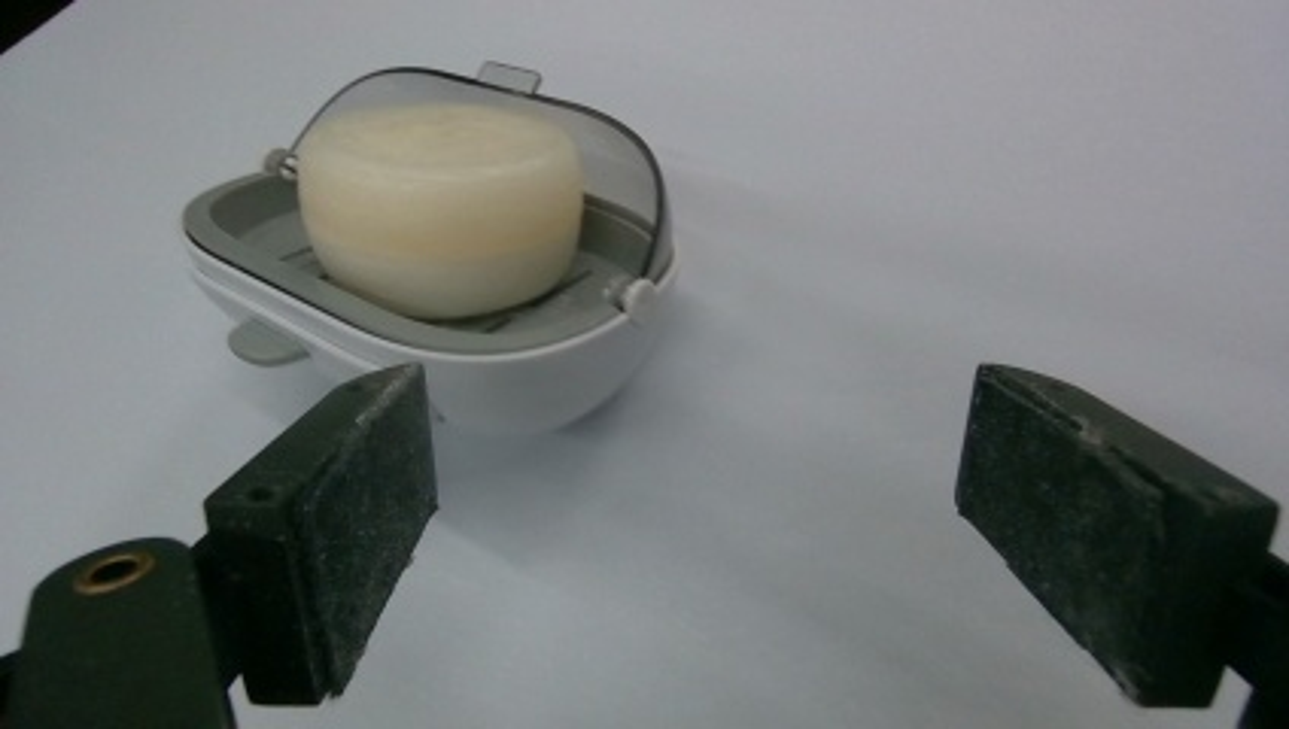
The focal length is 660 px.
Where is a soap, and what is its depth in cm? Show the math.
Pixel: (442, 183)
Endpoints: (302, 211), (579, 211)
Size in the image = 579 - 302 = 277 px
Actual size ~ 6.3 cm
Depth = focal length * actual size / size in the image = 660 * 6.3 / 277 = 15.0 cm
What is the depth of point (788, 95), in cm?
23.4
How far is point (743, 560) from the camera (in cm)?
15.6
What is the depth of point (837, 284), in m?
0.190
